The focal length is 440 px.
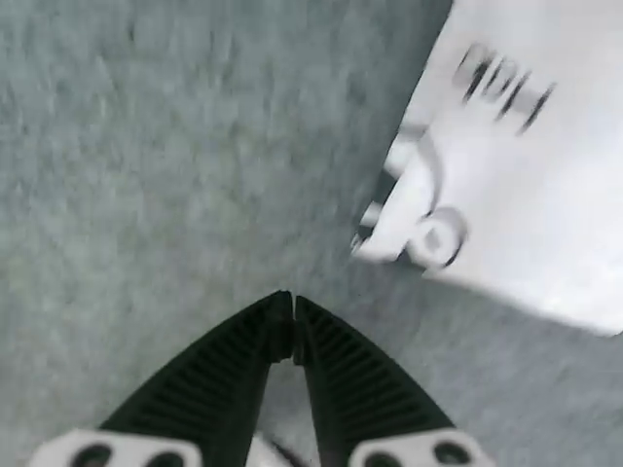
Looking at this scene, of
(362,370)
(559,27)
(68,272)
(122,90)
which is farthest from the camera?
(68,272)

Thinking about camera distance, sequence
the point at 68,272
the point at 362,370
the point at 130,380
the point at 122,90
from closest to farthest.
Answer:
the point at 362,370, the point at 122,90, the point at 68,272, the point at 130,380

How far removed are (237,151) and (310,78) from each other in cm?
4.6

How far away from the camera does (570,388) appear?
0.837 feet

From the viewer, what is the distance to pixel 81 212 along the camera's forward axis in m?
0.215

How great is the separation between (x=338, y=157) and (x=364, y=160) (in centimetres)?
1.2

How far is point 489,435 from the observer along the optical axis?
0.271 metres

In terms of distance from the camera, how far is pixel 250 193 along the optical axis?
0.684 feet

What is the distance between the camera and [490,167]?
185 millimetres

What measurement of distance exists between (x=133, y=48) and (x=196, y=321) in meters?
0.138

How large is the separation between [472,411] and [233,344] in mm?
207

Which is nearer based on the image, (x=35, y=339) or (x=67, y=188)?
(x=67, y=188)

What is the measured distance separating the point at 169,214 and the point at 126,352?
93 millimetres

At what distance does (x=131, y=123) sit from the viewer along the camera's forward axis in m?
0.196

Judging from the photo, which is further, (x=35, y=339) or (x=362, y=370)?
(x=35, y=339)

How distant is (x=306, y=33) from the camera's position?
180 mm

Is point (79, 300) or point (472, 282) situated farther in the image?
point (79, 300)

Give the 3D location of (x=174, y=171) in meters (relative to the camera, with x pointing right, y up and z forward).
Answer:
(-0.068, 0.029, 0.205)

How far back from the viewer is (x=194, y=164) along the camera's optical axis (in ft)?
0.668

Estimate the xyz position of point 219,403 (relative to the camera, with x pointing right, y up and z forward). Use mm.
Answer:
(-21, -35, 90)

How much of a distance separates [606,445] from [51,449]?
0.317 metres

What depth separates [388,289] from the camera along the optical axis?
0.229 metres

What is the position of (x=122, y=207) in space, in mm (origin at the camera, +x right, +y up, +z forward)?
(-96, 13, 213)
